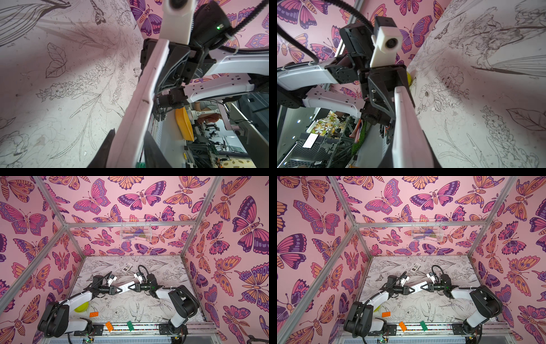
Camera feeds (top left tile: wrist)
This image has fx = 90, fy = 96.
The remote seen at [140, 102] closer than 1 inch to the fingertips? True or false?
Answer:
False.
